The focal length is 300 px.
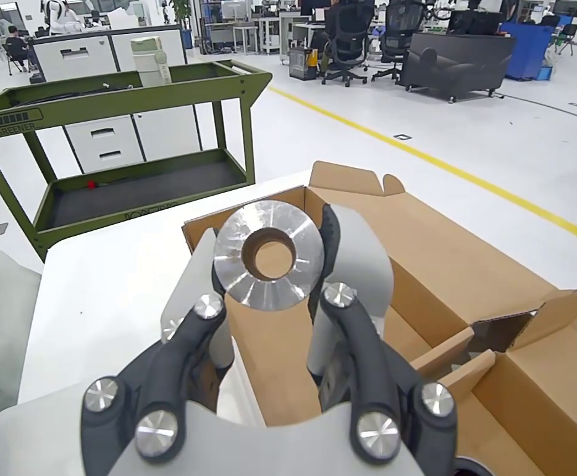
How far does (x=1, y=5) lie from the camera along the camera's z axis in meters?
4.703

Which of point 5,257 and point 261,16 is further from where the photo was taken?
point 261,16

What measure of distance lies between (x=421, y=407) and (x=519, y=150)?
2.856 meters

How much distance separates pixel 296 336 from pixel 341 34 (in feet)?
13.949

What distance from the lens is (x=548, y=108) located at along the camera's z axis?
3127mm

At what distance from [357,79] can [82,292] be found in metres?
4.629

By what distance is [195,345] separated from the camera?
0.078 metres

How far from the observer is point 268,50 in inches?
218.29

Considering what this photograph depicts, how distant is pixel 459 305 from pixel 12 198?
942 millimetres

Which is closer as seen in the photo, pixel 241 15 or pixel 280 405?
pixel 280 405

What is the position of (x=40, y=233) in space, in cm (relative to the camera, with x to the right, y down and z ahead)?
(-66.2, -1.3, 75.1)

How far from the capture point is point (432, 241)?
1.482 feet

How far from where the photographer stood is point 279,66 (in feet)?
16.158

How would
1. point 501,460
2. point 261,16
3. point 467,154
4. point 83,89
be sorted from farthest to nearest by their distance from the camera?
1. point 261,16
2. point 467,154
3. point 83,89
4. point 501,460

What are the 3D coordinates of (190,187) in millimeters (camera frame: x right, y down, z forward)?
(-346, -178, 1022)

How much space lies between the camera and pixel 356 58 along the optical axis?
386.9 centimetres

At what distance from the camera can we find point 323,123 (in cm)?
269.0

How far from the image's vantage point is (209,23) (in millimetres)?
5358

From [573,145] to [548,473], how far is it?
3123mm

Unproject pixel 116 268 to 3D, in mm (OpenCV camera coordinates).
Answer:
(-279, 49, 468)

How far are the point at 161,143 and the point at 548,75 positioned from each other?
5748 millimetres

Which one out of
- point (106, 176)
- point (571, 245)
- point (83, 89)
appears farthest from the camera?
point (571, 245)

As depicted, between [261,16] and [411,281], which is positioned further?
[261,16]
